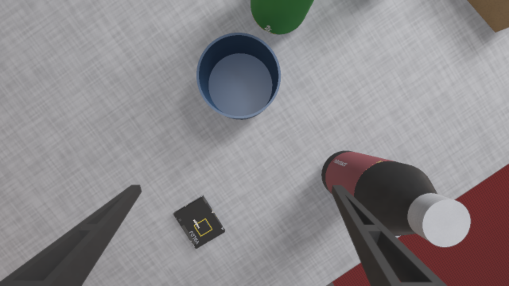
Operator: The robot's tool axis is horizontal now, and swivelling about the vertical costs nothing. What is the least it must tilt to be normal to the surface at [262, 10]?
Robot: 0 degrees
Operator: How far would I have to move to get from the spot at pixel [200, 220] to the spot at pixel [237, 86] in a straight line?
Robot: 17 cm
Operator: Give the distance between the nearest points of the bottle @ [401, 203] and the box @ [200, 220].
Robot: 13 cm
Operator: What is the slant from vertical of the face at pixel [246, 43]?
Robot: 0 degrees
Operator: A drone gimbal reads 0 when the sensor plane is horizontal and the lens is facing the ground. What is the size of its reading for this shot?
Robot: 4 degrees
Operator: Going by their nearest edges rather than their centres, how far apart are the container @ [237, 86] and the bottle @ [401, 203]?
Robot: 10 cm
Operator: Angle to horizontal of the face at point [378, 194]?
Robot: 60 degrees
